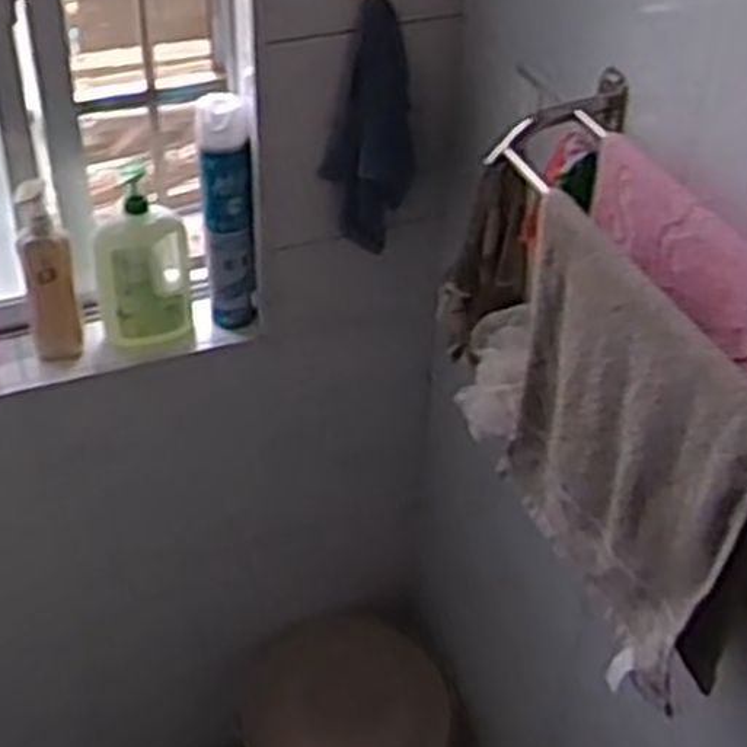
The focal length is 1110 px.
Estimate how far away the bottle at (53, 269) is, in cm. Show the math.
Edge pixels: (32, 178), (65, 363)
Real span ≈ 24.9 cm
Span in pixels = √((65 - 32)² + (363 - 178)²) = 188 px
Depth = focal length · real span / span in pixels = 1110 · 24.9 / 188 = 147.0 cm
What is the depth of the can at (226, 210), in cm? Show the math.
Edge pixels: (221, 92), (229, 331)
Real span ≈ 32.3 cm
Span in pixels = √((229 - 221)² + (331 - 92)²) = 239 px
Depth = focal length · real span / span in pixels = 1110 · 32.3 / 239 = 150.0 cm
